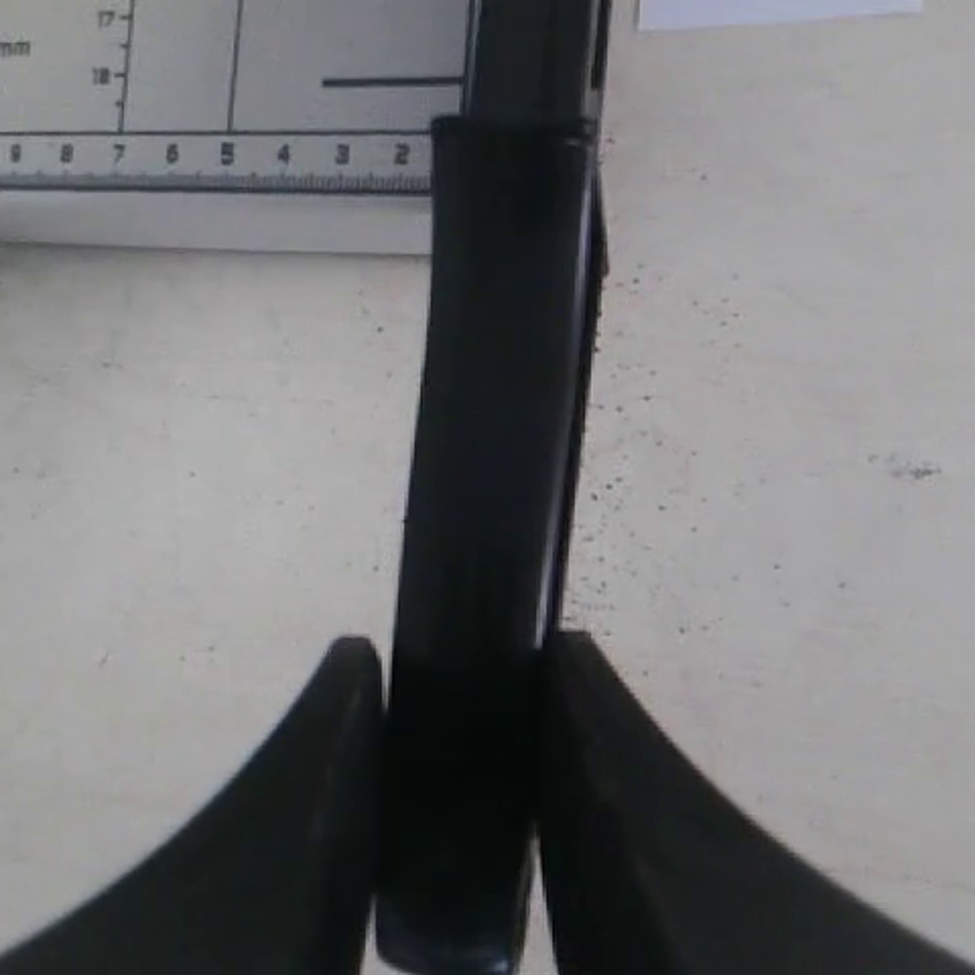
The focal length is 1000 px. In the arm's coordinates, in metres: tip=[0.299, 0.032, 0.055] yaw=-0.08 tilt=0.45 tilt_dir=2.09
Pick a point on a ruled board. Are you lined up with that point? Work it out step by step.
Ruled board: at (122, 122)
Going straight down, the gripper lands at: (457, 711)
Error right in the picture ≈ -0.069 m
Error up in the picture ≈ 0.086 m
Picture right, in the arm's axes = (cos(yaw), sin(yaw)) = (cos(-0.08), sin(-0.08)) = (0.997, -0.080)
Picture up, in the arm's axes = (-sin(yaw), cos(yaw)) = (0.080, 0.997)
Move = error right × picture right + error up × picture up = -0.069 × (0.997, -0.080) + 0.086 × (0.080, 0.997) = (-0.062, 0.091) m
Goal = tip + move = (0.299, 0.032) + (-0.062, 0.091) = (0.237, 0.123) m
Length of the move = √((-0.062)² + 0.091²) = 0.110 m
Lined up (within 0.02 m)? 0.110 ≥ 0.02, so no
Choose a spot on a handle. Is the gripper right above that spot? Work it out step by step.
Handle: at (486, 407)
Going straight down, the gripper lands at: (457, 711)
Error right in the picture ≈ 0.005 m
Error up in the picture ≈ 0.037 m
Picture right, in the arm's axes = (cos(yaw), sin(yaw)) = (cos(-0.08), sin(-0.08)) = (0.997, -0.080)
Picture up, in the arm's axes = (-sin(yaw), cos(yaw)) = (0.080, 0.997)
Move = error right × picture right + error up × picture up = 0.005 × (0.997, -0.080) + 0.037 × (0.080, 0.997) = (0.008, 0.036) m
Goal = tip + move = (0.299, 0.032) + (0.008, 0.036) = (0.307, 0.068) m
Length of the move = √(0.008² + 0.036²) = 0.037 m
Lined up (within 0.02 m)? 0.037 ≥ 0.02, so no
